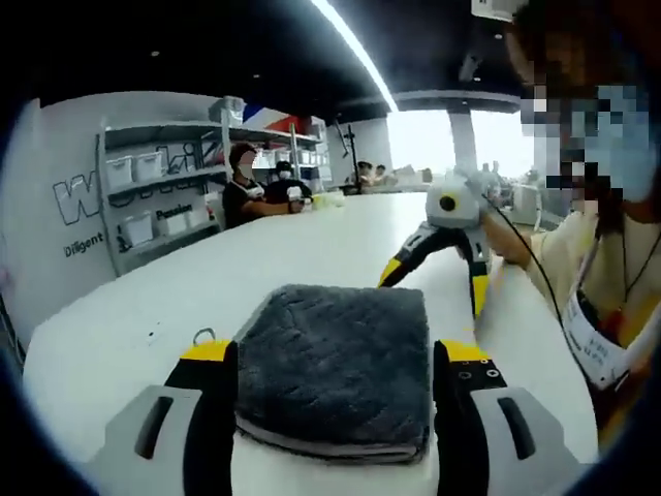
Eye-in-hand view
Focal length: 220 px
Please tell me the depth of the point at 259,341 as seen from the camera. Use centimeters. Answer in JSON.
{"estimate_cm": 16.8}
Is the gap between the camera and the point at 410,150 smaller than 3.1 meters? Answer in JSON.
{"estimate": false}
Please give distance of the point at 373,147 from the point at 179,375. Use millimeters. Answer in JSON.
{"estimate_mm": 5971}
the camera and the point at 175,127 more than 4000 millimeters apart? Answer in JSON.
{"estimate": false}
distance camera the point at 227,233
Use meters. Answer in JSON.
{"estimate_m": 1.025}
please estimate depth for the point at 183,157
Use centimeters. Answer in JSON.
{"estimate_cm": 215.1}
